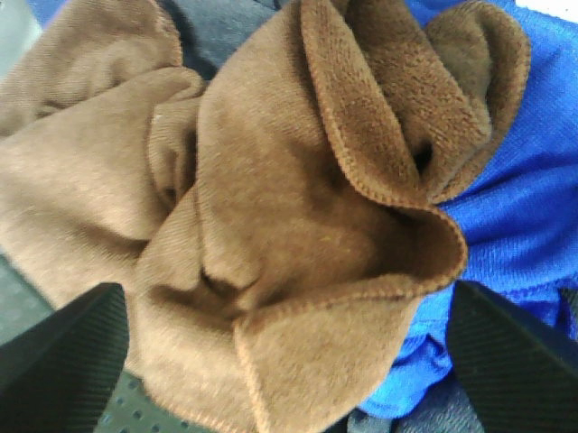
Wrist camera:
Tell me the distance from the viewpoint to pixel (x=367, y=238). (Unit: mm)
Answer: 161 mm
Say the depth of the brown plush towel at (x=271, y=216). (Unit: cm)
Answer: 16.6 cm
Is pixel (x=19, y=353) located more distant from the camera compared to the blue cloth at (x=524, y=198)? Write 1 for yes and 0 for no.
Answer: 0
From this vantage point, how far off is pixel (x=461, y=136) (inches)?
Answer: 5.2 in
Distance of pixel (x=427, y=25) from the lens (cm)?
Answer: 16.3 cm
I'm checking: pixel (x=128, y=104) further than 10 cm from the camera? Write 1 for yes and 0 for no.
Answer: 1
